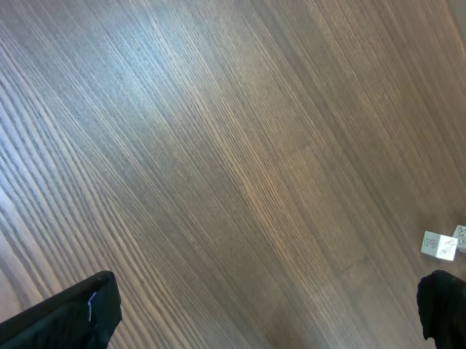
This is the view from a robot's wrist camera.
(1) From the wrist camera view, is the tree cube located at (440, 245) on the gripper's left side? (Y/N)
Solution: N.
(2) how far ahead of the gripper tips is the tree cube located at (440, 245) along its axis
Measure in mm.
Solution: 258 millimeters.
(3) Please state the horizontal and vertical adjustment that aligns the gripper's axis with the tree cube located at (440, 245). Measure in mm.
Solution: Right: 214 millimeters and down: 188 millimeters.
